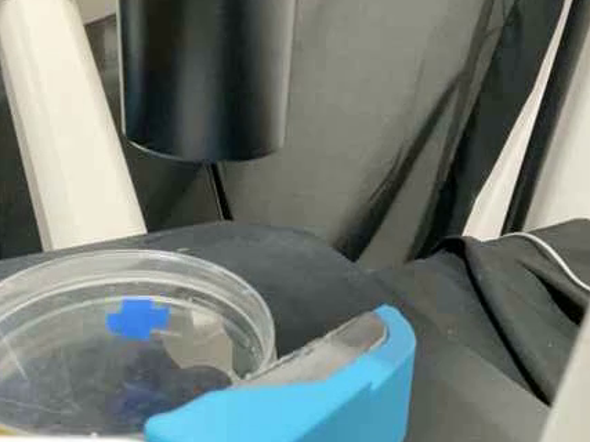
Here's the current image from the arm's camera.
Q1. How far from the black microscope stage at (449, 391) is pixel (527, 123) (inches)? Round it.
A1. 28 inches

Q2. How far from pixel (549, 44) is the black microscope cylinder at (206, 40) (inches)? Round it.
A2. 29 inches

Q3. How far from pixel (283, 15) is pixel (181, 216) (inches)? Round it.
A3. 30 inches

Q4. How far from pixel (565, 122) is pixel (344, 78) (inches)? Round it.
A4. 11 inches

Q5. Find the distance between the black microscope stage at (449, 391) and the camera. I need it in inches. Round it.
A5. 8 inches

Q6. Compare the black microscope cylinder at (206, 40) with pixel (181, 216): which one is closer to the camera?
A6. the black microscope cylinder at (206, 40)

